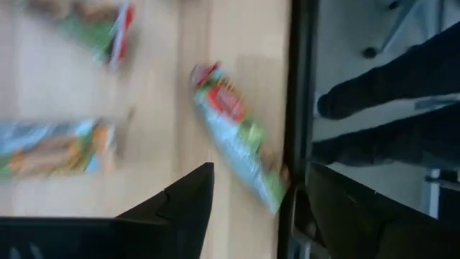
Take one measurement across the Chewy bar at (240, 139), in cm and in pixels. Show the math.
Physical size ≈ 13.4 cm
Edges: (196, 66), (280, 204)
Apparent size = √((280 − 196)² + (204 − 66)²) = 162 px
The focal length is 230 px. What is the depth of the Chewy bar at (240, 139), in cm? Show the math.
Depth = focal length × physical size ÷ apparent size = 230 × 13.4 ÷ 162 = 19.0 cm
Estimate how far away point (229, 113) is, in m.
0.17
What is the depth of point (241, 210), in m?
0.20
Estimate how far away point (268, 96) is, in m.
0.20
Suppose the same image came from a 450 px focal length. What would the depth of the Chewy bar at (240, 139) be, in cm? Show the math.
Depth = focal length × physical size ÷ apparent size = 450 × 13.4 ÷ 162 = 37.2 cm
